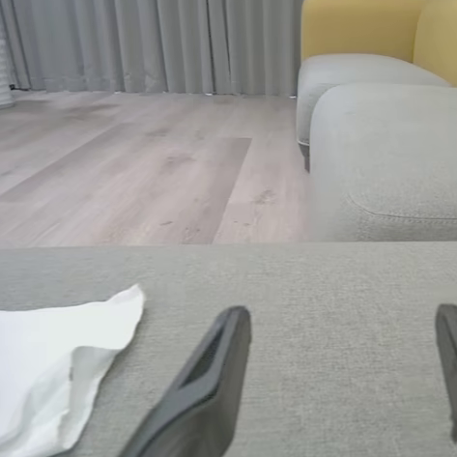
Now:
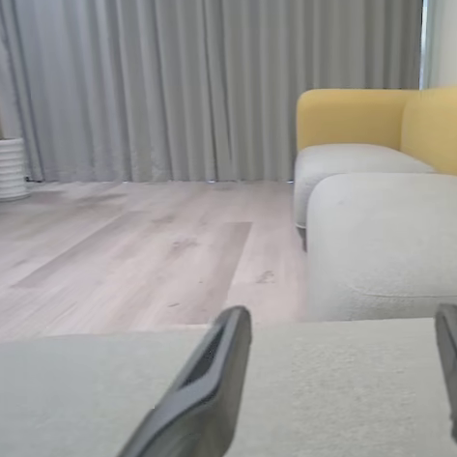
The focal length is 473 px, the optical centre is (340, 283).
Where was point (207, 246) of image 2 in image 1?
[203, 162]
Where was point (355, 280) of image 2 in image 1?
[364, 197]
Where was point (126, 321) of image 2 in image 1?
[115, 239]
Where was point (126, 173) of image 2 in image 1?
[117, 82]
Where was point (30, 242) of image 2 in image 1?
[15, 153]
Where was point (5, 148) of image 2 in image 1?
out of view
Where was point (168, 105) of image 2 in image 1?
[161, 6]
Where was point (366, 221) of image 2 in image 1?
[378, 133]
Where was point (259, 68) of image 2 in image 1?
out of view
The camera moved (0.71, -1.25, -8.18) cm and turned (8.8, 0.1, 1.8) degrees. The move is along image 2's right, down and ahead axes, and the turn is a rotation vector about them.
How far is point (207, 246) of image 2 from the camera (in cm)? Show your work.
In image 1: (203, 162)
Lens distortion: small
Without the rotation = (203, 162) rotated by (-8.8, -0.1, -1.8) degrees = (203, 241)
Parallax in y = 241 - 246 = -5 px, too small to triangulate
Depth ~ 202.2 cm
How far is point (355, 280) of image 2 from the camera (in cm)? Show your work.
In image 1: (364, 197)
Lens distortion: small
Without the rotation = (364, 197) rotated by (-8.8, -0.1, -1.8) degrees = (361, 270)
Parallax in y = 270 - 280 = -10 px
Pixels from centre = 270 - 283 = -13 px
Depth = (focal length * move down - pixels from centre * move ahead) / parallax = (473 * (-1.25) - (-13) * (-8.18)) / (-10) = (-591.25 - 106.34) / (-10) = -697.59 / (-10) = 69.8 cm
